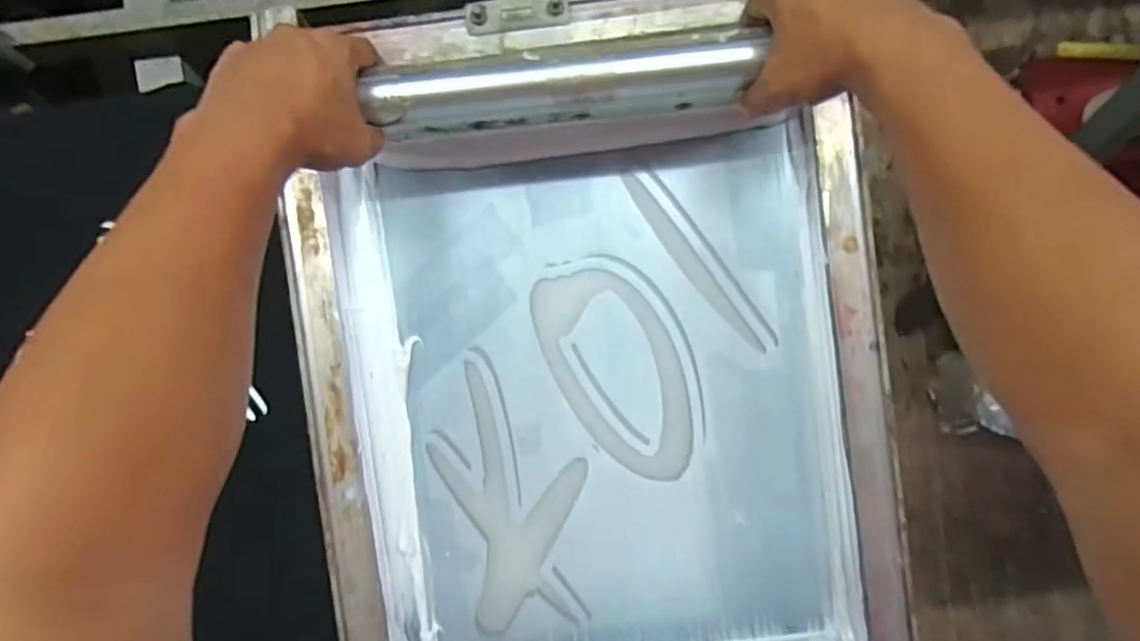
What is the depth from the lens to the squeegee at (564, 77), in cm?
44.9
